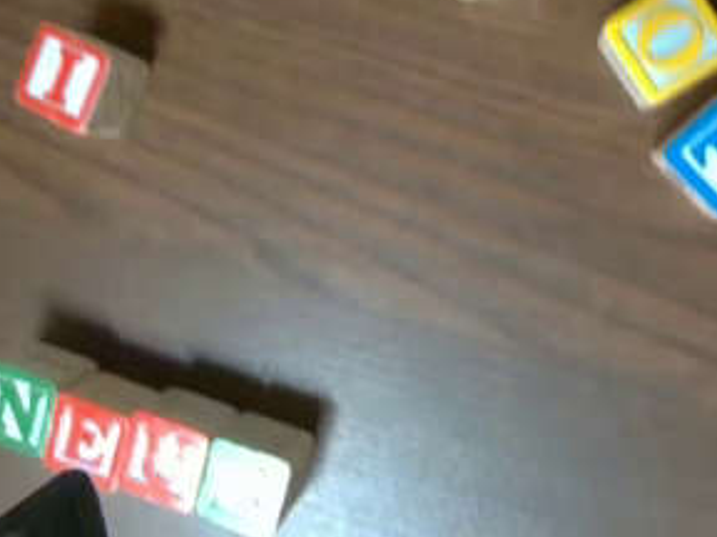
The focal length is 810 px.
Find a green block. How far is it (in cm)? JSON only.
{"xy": [18, 394], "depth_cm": 29.5}
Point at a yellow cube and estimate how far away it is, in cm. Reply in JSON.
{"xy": [665, 45], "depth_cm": 24.4}
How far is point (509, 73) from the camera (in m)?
0.283
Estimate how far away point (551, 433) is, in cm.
29.0
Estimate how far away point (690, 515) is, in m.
0.283
